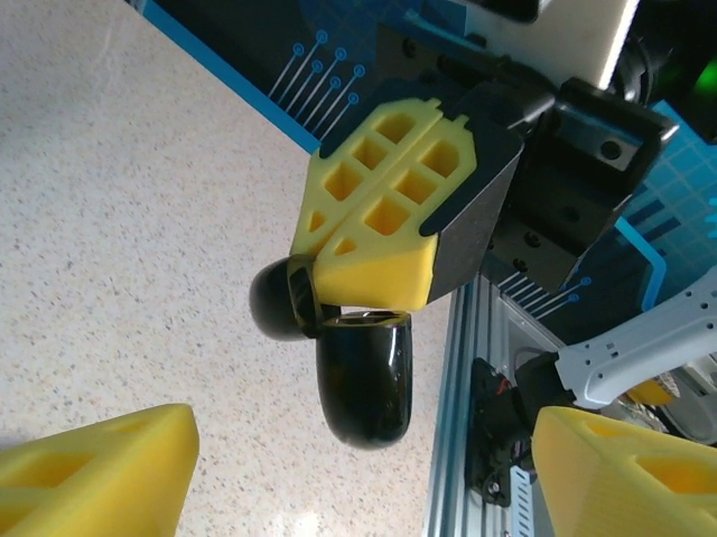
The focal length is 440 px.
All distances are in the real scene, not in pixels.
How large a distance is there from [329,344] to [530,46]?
0.358ft

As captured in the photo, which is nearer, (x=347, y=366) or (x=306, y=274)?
(x=347, y=366)

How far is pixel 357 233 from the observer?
12.1 centimetres

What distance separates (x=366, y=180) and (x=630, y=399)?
3.364 ft

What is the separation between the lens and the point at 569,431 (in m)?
0.076

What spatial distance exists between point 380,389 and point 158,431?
0.141 ft

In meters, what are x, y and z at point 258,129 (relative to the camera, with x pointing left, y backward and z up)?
(0.148, -0.643, 0.205)

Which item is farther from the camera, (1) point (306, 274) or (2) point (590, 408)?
(2) point (590, 408)

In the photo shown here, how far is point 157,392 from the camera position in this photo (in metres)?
0.357

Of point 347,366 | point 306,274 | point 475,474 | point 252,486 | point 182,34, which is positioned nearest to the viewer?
point 347,366

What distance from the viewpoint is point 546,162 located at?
0.466 ft

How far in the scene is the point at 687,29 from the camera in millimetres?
182

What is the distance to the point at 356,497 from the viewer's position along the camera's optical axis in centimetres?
41.4

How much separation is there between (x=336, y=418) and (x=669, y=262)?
82.0cm

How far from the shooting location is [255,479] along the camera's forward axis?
36.7cm

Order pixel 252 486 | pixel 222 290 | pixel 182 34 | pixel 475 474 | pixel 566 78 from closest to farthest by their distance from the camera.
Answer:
pixel 566 78, pixel 252 486, pixel 222 290, pixel 475 474, pixel 182 34

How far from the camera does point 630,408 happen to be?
0.882m

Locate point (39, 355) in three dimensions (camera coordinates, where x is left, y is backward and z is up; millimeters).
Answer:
(237, -320, -65)

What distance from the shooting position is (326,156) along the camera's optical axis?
0.440ft

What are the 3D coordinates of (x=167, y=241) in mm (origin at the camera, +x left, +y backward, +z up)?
(194, -442, 27)

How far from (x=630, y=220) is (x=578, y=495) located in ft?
2.472

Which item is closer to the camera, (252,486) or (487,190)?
(487,190)

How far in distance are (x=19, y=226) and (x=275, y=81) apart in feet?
1.509
